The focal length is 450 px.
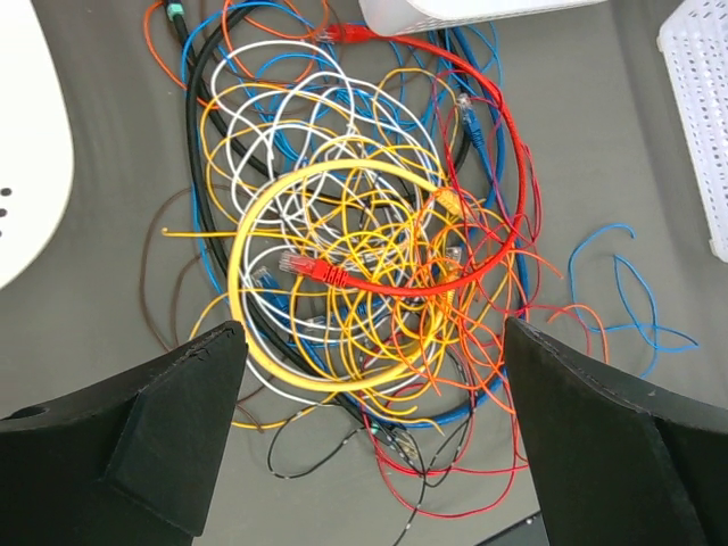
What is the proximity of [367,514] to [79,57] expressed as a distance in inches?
13.87

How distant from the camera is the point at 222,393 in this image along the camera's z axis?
0.417 ft

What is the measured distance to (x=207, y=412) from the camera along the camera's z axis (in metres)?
0.116

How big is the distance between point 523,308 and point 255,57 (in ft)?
0.942

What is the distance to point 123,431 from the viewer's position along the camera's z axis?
0.256 feet

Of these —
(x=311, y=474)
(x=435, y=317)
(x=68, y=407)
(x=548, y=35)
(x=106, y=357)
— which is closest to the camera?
(x=68, y=407)

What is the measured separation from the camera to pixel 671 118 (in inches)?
19.38

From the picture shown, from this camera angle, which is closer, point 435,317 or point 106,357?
point 106,357

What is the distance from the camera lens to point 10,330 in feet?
0.796

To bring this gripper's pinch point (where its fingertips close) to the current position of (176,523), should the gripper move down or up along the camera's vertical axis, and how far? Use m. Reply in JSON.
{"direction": "down", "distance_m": 0.037}

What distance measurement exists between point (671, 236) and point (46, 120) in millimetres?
538

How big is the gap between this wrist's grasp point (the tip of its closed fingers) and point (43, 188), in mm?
151

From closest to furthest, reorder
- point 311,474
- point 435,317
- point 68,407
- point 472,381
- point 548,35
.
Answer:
point 68,407
point 311,474
point 435,317
point 472,381
point 548,35

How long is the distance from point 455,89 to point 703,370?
1.272ft

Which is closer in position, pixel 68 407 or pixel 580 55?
pixel 68 407

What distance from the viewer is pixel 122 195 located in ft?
0.894

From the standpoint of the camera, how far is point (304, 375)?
0.943 ft

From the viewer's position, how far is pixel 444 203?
343mm

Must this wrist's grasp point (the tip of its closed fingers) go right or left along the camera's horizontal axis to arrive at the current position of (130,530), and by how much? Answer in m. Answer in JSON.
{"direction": "left", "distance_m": 0.045}

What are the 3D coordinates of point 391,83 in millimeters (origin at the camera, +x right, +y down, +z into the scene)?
(18, -153, 357)

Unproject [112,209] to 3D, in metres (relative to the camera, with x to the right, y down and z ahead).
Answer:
(-0.158, -0.039, 0.270)

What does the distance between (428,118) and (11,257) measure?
29.4cm

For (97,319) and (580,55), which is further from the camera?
(580,55)

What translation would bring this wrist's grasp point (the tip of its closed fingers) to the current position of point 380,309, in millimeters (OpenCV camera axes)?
(7, 7, 168)

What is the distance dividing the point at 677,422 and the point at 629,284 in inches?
16.77

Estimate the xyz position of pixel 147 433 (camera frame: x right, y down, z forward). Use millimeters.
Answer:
(-43, 31, 86)

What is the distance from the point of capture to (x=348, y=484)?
303mm
